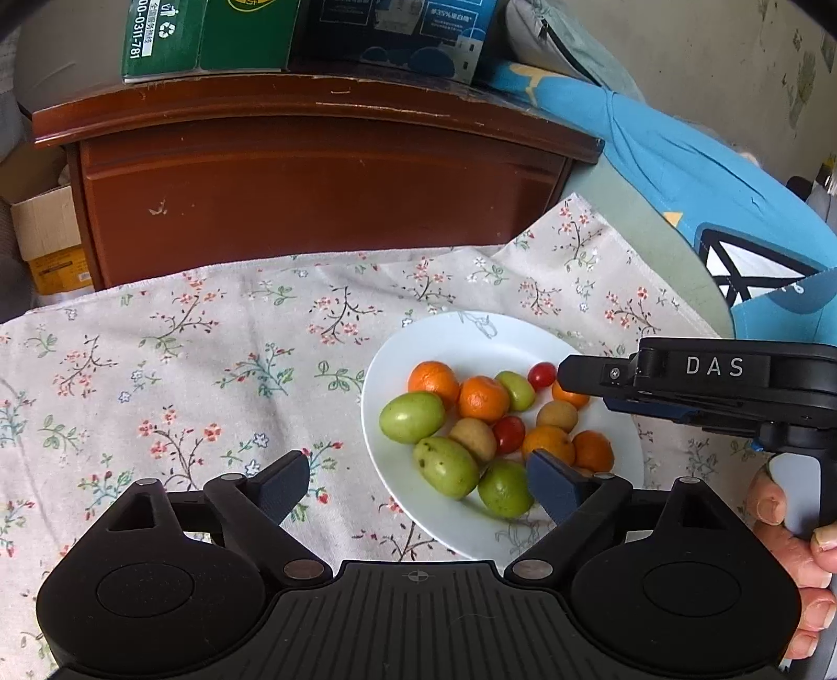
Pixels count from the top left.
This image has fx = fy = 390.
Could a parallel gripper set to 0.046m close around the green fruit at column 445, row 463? Yes
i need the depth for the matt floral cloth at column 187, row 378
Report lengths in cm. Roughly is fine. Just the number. 22
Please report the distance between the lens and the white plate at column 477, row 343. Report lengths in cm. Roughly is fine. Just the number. 30
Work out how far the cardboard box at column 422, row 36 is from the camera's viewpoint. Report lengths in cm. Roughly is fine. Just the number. 36
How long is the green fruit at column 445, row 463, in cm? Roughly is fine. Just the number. 4
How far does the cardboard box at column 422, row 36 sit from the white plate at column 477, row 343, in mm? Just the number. 402
